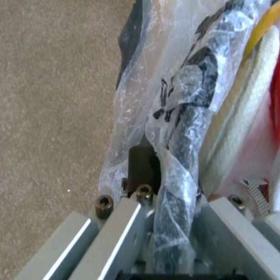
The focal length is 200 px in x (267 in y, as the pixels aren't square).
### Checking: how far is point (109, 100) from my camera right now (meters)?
0.436 meters

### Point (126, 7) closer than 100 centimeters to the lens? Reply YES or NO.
YES

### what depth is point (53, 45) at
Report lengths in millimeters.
468 millimeters

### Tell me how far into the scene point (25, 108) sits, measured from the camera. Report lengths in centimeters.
41.9 centimeters

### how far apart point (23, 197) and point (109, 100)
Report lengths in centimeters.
21.8 centimeters

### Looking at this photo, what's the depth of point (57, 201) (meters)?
0.370 meters

